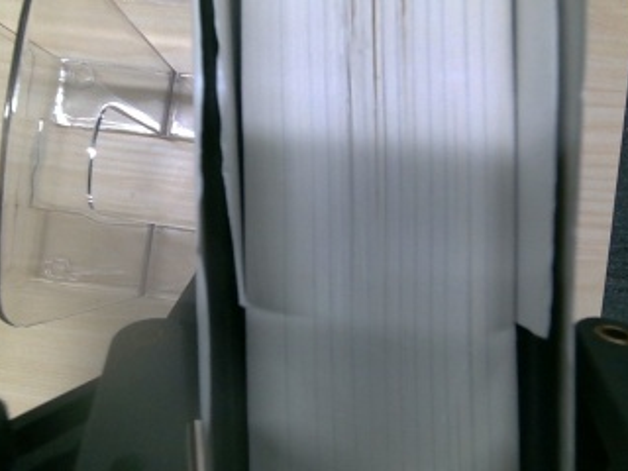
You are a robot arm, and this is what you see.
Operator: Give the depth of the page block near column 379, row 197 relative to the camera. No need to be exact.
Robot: 0.07 metres.
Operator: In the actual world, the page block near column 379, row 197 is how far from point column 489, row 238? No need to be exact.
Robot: 0.02 metres.
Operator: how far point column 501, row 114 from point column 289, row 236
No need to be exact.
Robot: 0.04 metres.
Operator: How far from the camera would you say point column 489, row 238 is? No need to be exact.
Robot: 0.07 metres.
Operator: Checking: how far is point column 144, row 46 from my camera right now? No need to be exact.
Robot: 0.27 metres.
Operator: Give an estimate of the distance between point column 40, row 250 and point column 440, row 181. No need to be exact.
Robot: 0.29 metres.
